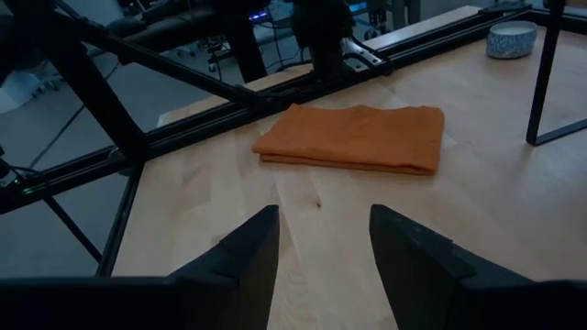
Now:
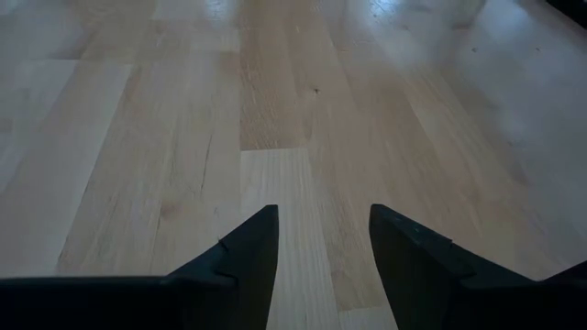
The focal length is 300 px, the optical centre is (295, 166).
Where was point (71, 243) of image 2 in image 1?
out of view
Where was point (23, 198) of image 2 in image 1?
out of view
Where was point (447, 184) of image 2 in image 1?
out of view
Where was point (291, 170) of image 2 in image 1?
out of view
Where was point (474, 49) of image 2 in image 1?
out of view
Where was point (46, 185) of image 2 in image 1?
out of view
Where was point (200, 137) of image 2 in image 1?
out of view
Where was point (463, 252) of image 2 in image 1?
on the gripper
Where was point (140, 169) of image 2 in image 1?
out of view
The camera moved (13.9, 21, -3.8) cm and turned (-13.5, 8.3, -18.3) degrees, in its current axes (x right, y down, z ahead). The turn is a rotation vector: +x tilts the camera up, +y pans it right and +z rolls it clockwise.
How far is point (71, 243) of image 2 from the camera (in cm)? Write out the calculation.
In image 1: out of view, so can't triangulate
Depth: about 14.7 cm
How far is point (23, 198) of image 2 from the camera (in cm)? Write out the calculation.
In image 1: out of view, so can't triangulate
Depth: about 16.1 cm
